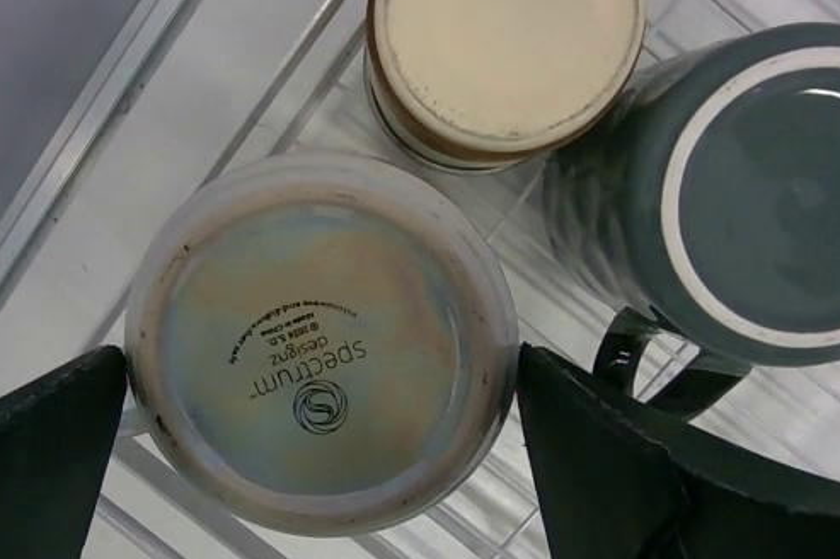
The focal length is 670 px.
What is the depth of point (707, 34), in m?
0.275
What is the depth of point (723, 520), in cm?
7.0
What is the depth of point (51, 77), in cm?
29.6
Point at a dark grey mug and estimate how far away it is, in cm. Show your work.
Position in the image: (718, 208)
Opposite edges: (687, 55), (800, 364)
Span in the image = sqrt((800 - 687)^2 + (364 - 55)^2) = 329 px
Real span: about 8.2 cm
Distance from the camera = focal length * real span / span in the image = 670 * 8.2 / 329 = 16.7 cm
